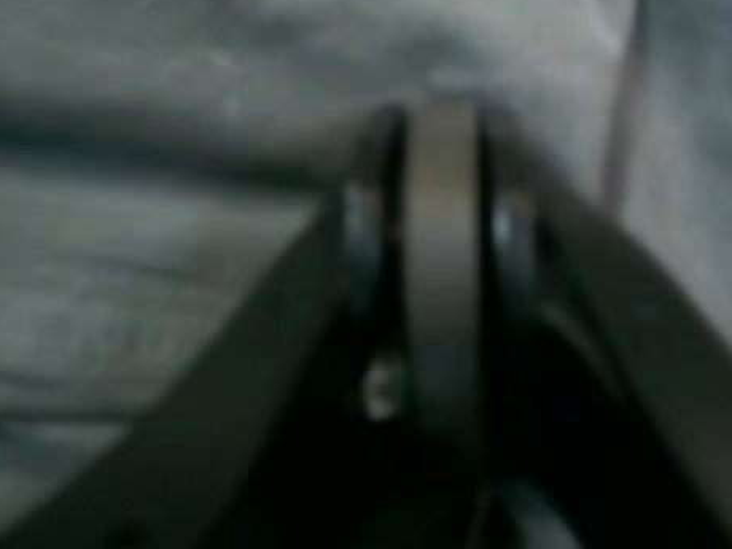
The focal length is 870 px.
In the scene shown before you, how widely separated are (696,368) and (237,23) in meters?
0.08

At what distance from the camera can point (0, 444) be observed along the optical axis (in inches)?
4.66

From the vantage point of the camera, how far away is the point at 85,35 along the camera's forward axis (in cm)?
12.5

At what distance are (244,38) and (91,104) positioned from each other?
0.02 meters

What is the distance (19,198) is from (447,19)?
2.50 inches

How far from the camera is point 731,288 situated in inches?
4.94

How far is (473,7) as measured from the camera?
0.12m

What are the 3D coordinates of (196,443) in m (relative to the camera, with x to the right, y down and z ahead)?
(-0.012, 0.013, 0.068)

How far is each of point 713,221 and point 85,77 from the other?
0.09 m

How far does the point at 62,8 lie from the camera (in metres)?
0.13

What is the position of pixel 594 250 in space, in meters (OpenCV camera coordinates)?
(0.023, -0.002, 0.086)

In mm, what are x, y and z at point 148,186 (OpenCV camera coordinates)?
(-29, -12, 123)

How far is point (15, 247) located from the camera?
0.392 ft

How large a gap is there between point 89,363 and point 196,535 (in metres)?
0.06

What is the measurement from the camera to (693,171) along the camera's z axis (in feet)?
0.42

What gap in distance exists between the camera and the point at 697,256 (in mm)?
126

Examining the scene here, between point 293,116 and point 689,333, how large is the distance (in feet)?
0.22

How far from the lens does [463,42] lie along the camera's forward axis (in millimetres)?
122
